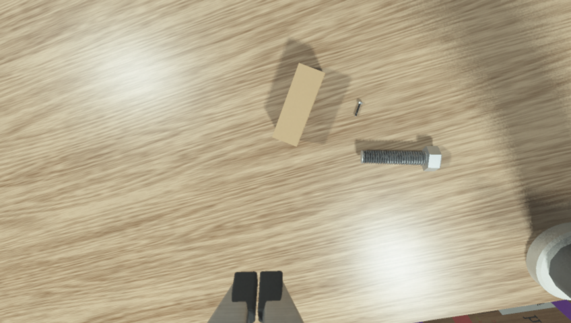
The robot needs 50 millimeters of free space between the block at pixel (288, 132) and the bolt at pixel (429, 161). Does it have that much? yes
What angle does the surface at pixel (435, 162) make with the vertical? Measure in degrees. roughly 90°
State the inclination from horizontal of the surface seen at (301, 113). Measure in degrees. roughly 0°
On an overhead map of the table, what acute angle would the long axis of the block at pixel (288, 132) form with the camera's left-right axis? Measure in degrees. roughly 70°
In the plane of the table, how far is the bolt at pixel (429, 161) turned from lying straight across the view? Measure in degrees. roughly 0°
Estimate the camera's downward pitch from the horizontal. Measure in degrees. roughly 75°
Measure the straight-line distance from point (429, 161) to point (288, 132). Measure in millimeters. roughly 155 millimeters
